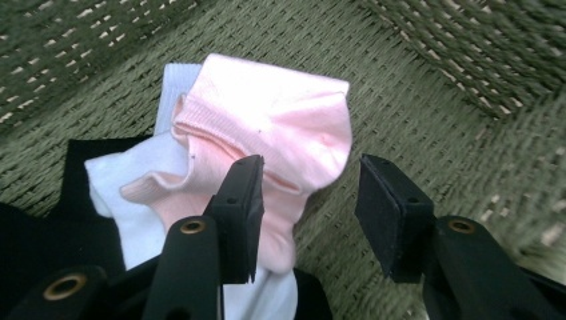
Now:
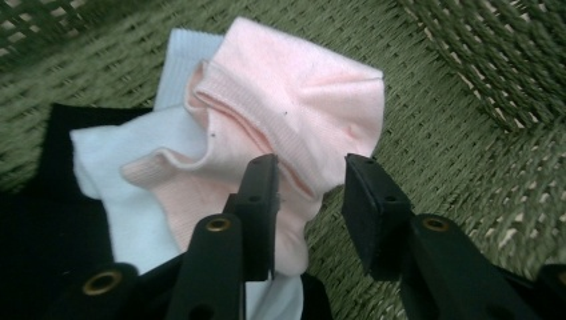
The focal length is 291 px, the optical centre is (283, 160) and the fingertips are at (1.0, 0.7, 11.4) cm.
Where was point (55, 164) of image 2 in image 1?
[74, 191]
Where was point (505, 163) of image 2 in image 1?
[491, 149]
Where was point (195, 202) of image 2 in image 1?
[189, 212]
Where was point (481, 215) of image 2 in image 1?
[465, 201]
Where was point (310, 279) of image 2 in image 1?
[305, 276]
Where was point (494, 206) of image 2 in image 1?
[476, 191]
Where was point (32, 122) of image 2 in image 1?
[56, 157]
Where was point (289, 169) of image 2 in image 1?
[269, 175]
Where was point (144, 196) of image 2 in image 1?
[147, 211]
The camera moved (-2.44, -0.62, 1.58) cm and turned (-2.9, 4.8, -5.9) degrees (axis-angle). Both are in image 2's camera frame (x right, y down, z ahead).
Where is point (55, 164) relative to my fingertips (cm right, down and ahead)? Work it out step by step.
Same point in image 1: (74, 191)
Lens distortion: small
With the camera's turn undone = (74, 191) rotated by (2.9, -4.8, 5.9) degrees = (34, 153)
Shift in x = 34 - 55 = -21 px
Pixels from centre = 34 - 283 = -249 px
Depth = (focal length * move right - pixels from centre * move ahead) / shift = (291 * (-2.44) - (-249) * 1.58) / (-21) = (-710.04 - (-393.42)) / (-21) = -316.62 / (-21) = 15.1 cm
Right of the camera: about -12.0 cm
Down from the camera: about 0.2 cm
Offset = (right, down, depth) - fingertips = (-12.0, 0.2, 15.1) - (1.0, 0.7, 11.4) = (-13.0, -0.5, 3.7) cm
If I closed now, would that point be between the fingertips? no
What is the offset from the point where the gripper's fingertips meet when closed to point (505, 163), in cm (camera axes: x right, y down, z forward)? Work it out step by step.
Same point in image 1: (491, 149)
Lens distortion: small
With the camera's turn undone = (491, 149) rotated by (2.9, -4.8, 5.9) degrees = (457, 154)
Shift in x = 457 - 505 = -48 px
Pixels from centre = 457 - 283 = 174 px
Depth = (focal length * move right - pixels from centre * move ahead) / shift = (291 * (-2.44) - 174 * 1.58) / (-48) = (-710.04 - 274.92) / (-48) = -984.96 / (-48) = 20.5 cm
Right of the camera: about 15.8 cm
Down from the camera: about 0.2 cm
Offset = (right, down, depth) - fingertips = (15.8, 0.2, 20.5) - (1.0, 0.7, 11.4) = (14.8, -0.5, 9.1) cm
If I closed now, would that point be between the fingertips? no
